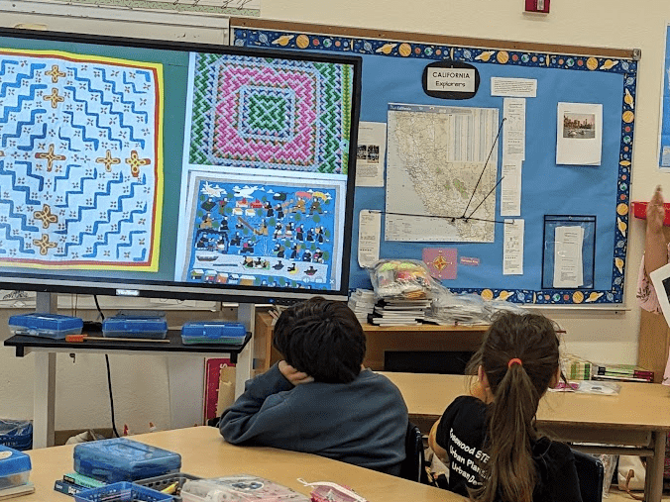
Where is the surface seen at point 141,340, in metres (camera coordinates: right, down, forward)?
(-0.59, 0.28, 3.51)

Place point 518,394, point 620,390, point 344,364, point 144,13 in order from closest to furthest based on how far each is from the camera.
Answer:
point 518,394, point 344,364, point 620,390, point 144,13

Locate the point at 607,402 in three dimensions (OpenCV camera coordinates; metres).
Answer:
(0.83, 0.46, 3.34)

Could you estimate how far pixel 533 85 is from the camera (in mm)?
5015

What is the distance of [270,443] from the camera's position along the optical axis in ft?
8.45

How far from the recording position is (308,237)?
371 centimetres

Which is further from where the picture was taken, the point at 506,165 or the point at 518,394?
the point at 506,165

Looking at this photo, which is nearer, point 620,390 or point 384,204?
point 620,390

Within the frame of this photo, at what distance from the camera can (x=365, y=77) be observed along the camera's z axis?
192 inches

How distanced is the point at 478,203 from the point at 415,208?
30cm

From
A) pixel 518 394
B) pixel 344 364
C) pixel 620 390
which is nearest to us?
pixel 518 394

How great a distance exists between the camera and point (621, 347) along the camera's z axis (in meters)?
5.21

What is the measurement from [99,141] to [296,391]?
58.1 inches

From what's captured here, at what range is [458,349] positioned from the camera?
4778 millimetres

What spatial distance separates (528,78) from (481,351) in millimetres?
2890

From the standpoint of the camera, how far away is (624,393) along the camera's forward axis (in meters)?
3.50

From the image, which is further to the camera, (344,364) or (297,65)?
(297,65)

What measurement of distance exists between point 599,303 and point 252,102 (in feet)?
7.21

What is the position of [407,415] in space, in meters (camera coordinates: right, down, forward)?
(0.18, 0.39, 2.68)

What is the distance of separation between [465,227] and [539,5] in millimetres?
1054

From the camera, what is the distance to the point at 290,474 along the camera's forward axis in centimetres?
235

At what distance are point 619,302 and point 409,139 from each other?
1.28 m

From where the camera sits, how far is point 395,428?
257 cm
